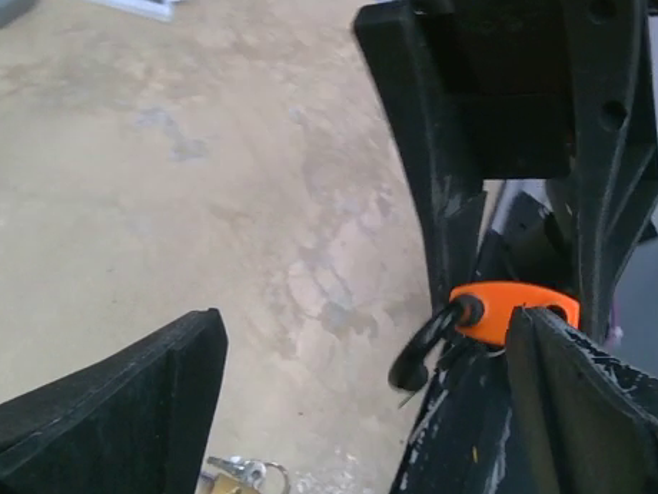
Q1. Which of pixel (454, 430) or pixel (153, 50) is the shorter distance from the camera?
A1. pixel (454, 430)

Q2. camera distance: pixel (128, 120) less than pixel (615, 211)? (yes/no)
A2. No

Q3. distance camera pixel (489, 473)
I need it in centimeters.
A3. 43.0

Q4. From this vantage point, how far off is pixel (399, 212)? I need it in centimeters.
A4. 54.0

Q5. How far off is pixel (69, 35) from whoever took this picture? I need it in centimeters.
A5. 48.6

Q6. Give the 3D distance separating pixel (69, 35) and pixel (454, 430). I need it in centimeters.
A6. 41.4

